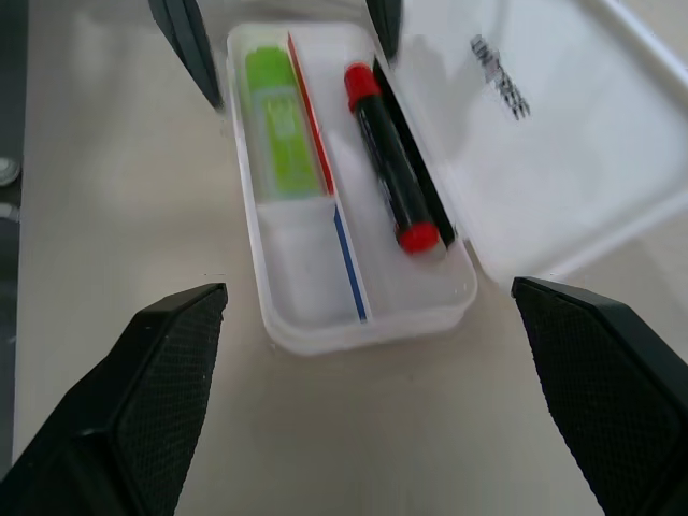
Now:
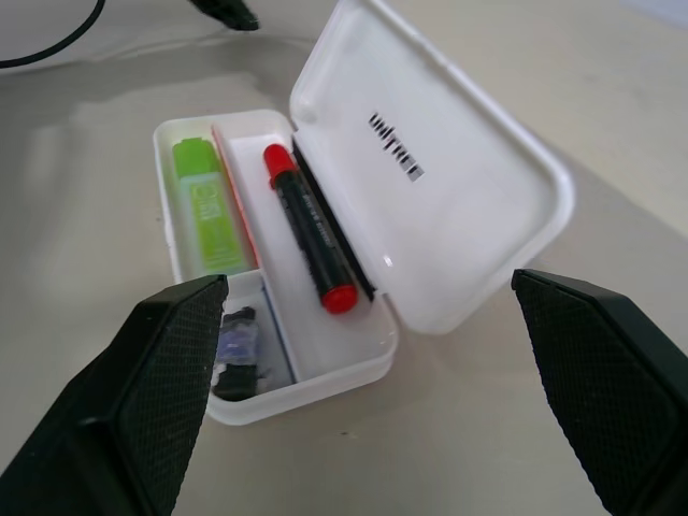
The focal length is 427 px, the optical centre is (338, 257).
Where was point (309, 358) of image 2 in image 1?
[377, 296]
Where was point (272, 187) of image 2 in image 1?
[352, 110]
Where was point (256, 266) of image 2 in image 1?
[331, 191]
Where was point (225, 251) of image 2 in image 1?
[299, 173]
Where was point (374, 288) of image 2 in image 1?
[456, 232]
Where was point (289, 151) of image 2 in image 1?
[371, 71]
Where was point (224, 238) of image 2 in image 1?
[299, 159]
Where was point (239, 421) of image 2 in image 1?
[304, 351]
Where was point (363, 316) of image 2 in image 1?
[439, 260]
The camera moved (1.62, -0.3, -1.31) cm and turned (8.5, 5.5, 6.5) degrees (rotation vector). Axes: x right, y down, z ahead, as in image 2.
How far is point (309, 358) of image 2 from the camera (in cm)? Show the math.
In image 1: (377, 296)
Lens distortion: small
With the camera's turn undone = (377, 296) rotated by (-8.5, -5.5, -6.5) degrees = (344, 358)
Disparity in x = 344 - 309 = 35 px
Pixels from centre = 344 - 338 = 6 px
Depth = (focal length * move right - pixels from centre * move ahead) / disparity = (427 * 1.62 - 6 * (-1.31)) / 35 = (691.74 - (-7.86)) / 35 = 699.6 / 35 = 20.0 cm
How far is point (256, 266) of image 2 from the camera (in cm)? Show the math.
In image 1: (331, 191)
Lens distortion: small
With the camera's turn undone = (331, 191) rotated by (-8.5, -5.5, -6.5) degrees = (286, 258)
Disparity in x = 286 - 256 = 30 px
Pixels from centre = 286 - 338 = -52 px
Depth = (focal length * move right - pixels from centre * move ahead) / disparity = (427 * 1.62 - (-52) * (-1.31)) / 30 = (691.74 - 68.12) / 30 = 623.62 / 30 = 20.8 cm
